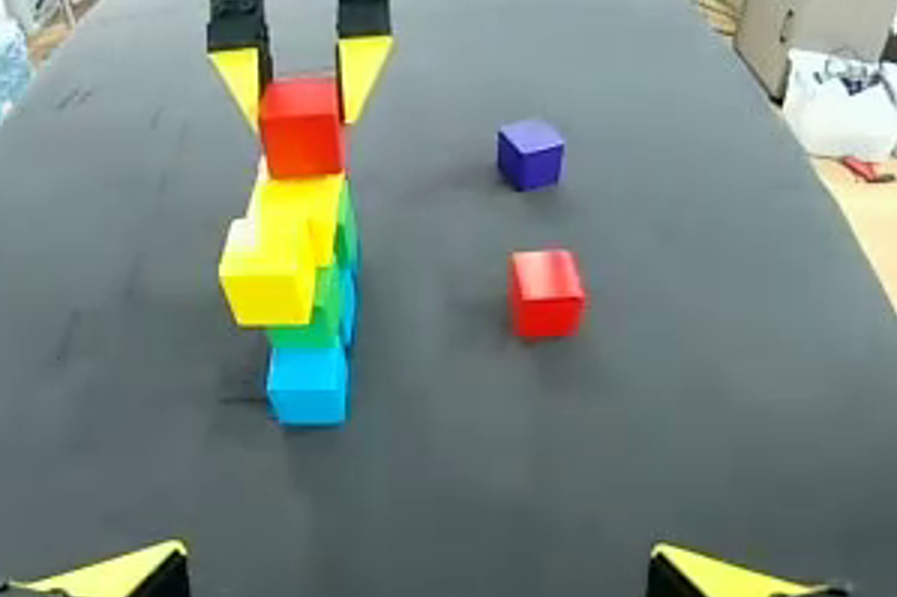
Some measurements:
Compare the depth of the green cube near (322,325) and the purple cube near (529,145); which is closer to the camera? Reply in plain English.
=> Pretty sure it's the green cube.
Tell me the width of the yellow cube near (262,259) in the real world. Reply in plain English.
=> About 35 millimetres, judging by the image.
